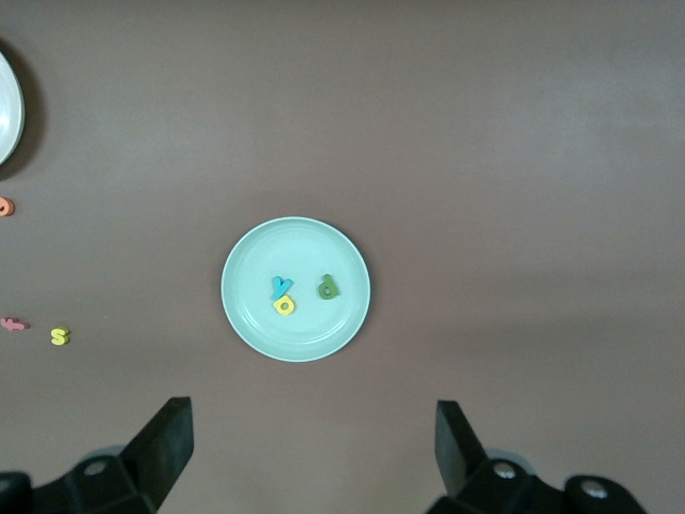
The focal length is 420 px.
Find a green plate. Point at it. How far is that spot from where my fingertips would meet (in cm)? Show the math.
Where the fingertips would meet: at (317, 409), depth ≈ 16.4 cm
Green plate: at (300, 336), depth ≈ 58.0 cm
Forward = object depth − fingertip depth = 58.0 − 16.4 = 41.6 cm
Right of the fingertips ≈ -5.2 cm
Down from the fingertips ≈ 4.9 cm
Total distance = √(forward² + right² + down²) = √(41.6² + (-5.2)² + 4.9²) = 42.2 cm
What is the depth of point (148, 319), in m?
0.588
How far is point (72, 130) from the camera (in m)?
0.546
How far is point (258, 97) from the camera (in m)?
0.535
